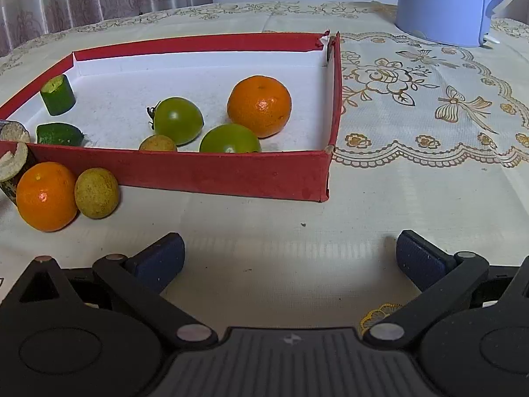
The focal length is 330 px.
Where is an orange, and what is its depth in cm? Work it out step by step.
Pixel: (258, 103)
Opposite edges: (233, 88), (287, 120)
Size in pixels = sqrt((287 - 233)**2 + (120 - 88)**2) = 63 px
Physical size ~ 4.2 cm
Depth = focal length * physical size / size in pixels = 330 * 4.2 / 63 = 22.0 cm
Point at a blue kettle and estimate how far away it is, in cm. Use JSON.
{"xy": [446, 2], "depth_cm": 38.1}
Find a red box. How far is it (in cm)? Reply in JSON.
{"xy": [292, 175], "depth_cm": 16.5}
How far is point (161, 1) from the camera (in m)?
1.098
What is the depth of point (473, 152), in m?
0.209
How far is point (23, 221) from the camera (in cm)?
16.0
